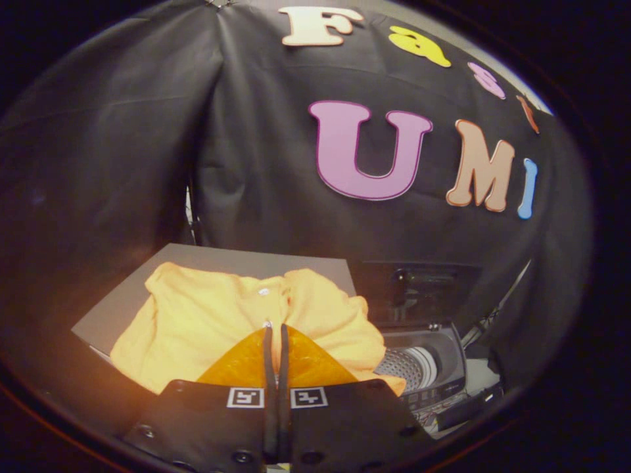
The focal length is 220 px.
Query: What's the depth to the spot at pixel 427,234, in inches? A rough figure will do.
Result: 24 inches
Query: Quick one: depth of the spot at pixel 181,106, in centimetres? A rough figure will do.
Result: 31 centimetres
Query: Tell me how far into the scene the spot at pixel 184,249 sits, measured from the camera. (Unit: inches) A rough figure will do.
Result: 15 inches
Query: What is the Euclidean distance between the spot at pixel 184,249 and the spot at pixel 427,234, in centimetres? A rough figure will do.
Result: 65 centimetres
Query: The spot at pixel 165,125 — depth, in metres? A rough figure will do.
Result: 0.30 metres
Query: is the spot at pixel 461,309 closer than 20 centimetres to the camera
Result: no
